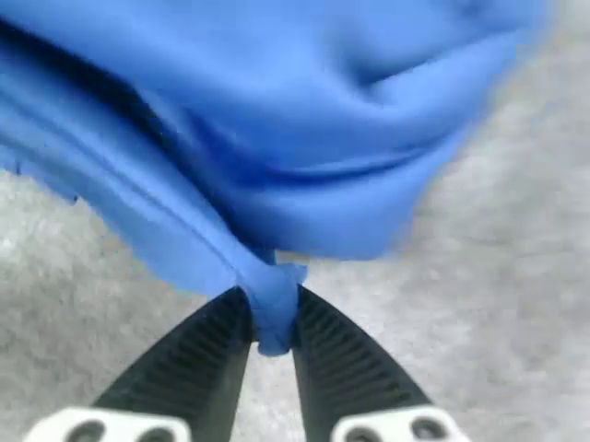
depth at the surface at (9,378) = 19.6 centimeters
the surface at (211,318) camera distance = 11.2 centimeters
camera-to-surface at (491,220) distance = 16.5 centimeters
